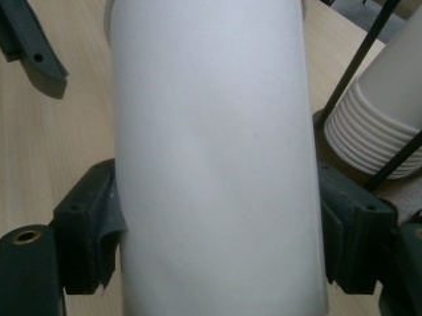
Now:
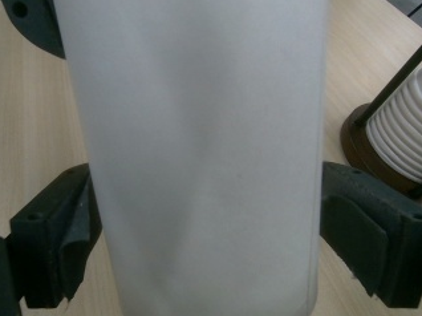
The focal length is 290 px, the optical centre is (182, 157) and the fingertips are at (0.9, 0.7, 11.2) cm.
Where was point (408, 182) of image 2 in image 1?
[363, 175]
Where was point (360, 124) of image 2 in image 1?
[318, 126]
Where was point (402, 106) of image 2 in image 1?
[350, 108]
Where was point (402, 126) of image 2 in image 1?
[352, 126]
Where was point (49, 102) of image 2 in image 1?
[29, 130]
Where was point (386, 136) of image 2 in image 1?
[340, 135]
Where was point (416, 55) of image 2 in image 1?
[353, 61]
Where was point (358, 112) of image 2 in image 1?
[316, 117]
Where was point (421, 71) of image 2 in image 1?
[361, 75]
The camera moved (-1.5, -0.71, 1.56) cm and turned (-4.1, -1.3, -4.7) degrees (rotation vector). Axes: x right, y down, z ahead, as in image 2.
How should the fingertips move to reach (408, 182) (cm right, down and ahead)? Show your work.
In image 1: (363, 175)
Lens distortion: small
Corrected for the turn = (363, 175) rotated by (4.1, 1.3, 4.7) degrees = (370, 170)
Parallax in x = 370 - 408 = -38 px
Pixels from centre = 370 - 182 = 188 px
Depth = (focal length * move right - pixels from centre * move ahead) / parallax = (290 * (-1.5) - 188 * 1.56) / (-38) = (-435 - 293.28) / (-38) = -728.28 / (-38) = 19.2 cm
Right of the camera = (x - centre x) * depth / focal length = (408 - 182) * 19.2 / 290 = 15.0 cm
Down from the camera = (y - centre y) * depth / focal length = (182 - 157) * 19.2 / 290 = 1.7 cm
From the fingertips = (right, down, depth) - fingertips = (15.0, 1.7, 19.2) - (0.9, 0.7, 11.2) = (14.1, 1.0, 8.0) cm
Between the fingers? no
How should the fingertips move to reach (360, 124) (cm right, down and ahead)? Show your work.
In image 1: (318, 126)
Lens distortion: small
Corrected for the turn = (318, 126) rotated by (4.1, 1.3, 4.7) degrees = (330, 116)
Parallax in x = 330 - 360 = -30 px
Pixels from centre = 330 - 182 = 148 px
Depth = (focal length * move right - pixels from centre * move ahead) / parallax = (290 * (-1.5) - 148 * 1.56) / (-30) = (-435 - 230.88) / (-30) = -665.88 / (-30) = 22.2 cm
Right of the camera: about 13.8 cm
Down from the camera: about -2.6 cm
From the fingertips = (right, down, depth) - fingertips = (13.8, -2.6, 22.2) - (0.9, 0.7, 11.2) = (12.9, -3.3, 11.0) cm
Between the fingers? no
